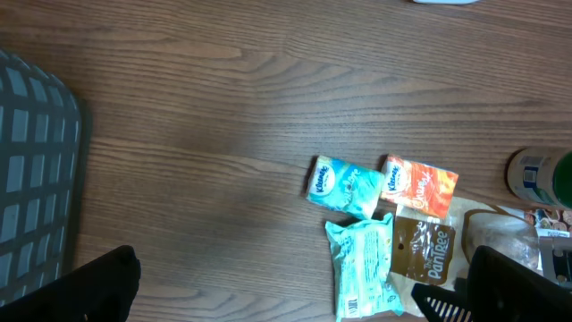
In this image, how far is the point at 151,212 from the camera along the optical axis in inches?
13.10

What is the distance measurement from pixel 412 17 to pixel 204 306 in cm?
42.4

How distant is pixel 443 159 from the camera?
0.354 m

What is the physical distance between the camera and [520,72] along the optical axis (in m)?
0.356

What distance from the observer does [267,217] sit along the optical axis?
1.122 ft

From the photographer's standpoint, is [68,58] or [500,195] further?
[500,195]

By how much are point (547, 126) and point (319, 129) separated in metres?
0.290

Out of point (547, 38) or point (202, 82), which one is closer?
point (202, 82)

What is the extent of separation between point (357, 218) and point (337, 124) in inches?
4.49

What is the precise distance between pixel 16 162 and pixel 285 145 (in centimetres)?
23.5

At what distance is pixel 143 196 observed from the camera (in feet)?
1.087

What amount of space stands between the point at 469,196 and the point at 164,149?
0.372m

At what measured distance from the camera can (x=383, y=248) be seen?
0.329 metres

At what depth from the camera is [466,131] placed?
354 millimetres

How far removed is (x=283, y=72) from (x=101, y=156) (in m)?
0.228

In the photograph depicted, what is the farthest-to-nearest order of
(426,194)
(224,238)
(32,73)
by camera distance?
(224,238), (426,194), (32,73)

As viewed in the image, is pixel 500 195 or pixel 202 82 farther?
pixel 500 195

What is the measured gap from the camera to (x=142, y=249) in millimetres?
334

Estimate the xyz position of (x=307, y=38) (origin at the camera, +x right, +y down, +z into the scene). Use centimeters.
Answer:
(2.3, -14.4, 33.7)

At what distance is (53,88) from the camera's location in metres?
0.246

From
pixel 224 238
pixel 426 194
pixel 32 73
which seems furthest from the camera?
pixel 224 238

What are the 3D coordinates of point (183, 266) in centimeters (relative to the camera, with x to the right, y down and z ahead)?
(-12.1, 12.2, 33.8)

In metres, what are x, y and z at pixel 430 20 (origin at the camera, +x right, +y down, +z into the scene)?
(0.173, -0.170, 0.346)
